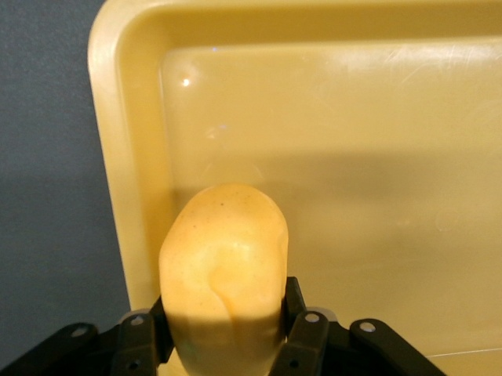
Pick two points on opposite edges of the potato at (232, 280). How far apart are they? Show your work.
Actual size ≈ 5.0 cm
Edges: (160, 280), (285, 280)
Size in pixels = 285 − 160 = 125 px
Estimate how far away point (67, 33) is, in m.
0.153
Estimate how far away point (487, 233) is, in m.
0.201
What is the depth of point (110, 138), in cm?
14.0
